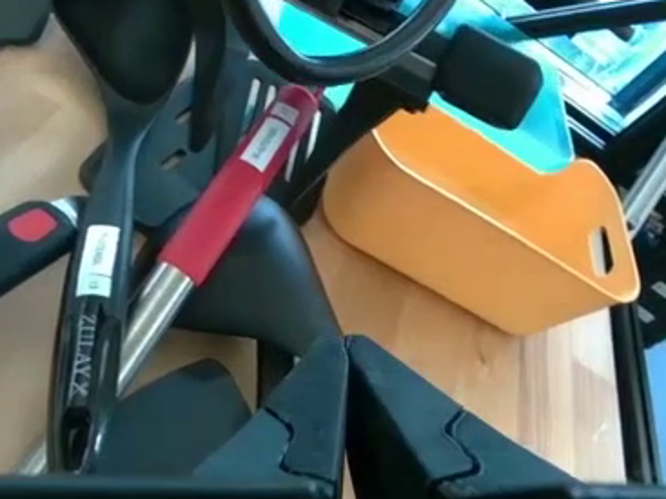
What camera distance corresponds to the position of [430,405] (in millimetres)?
77

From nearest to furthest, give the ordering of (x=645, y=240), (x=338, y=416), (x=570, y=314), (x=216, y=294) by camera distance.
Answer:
(x=338, y=416), (x=216, y=294), (x=570, y=314), (x=645, y=240)

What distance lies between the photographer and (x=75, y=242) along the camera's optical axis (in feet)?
0.74

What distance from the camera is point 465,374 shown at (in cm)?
37.2

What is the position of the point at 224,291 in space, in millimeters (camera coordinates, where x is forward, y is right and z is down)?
(256, -48, 19)

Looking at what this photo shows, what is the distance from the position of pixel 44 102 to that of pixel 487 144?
308 mm

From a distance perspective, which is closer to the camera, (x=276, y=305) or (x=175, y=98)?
(x=276, y=305)

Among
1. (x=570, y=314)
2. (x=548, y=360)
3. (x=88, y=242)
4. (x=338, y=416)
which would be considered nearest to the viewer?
(x=338, y=416)

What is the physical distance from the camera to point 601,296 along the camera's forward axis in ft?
1.17

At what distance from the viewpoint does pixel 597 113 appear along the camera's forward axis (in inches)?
27.60

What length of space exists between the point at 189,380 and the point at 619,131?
1.968 feet

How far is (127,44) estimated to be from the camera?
338mm

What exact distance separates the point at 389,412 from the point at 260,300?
191 millimetres

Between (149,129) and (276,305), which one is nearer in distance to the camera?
(276,305)

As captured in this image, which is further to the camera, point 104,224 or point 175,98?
point 175,98

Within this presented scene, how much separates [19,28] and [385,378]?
340 millimetres

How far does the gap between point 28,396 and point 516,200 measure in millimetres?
382

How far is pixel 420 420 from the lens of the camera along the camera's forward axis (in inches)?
2.85

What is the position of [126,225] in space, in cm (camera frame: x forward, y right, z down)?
(24.0, -8.7, -1.0)

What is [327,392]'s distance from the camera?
80 mm

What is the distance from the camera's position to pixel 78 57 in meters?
0.35

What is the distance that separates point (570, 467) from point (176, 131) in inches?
12.61

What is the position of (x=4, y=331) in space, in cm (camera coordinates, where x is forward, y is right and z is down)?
(23.7, -13.9, 3.5)
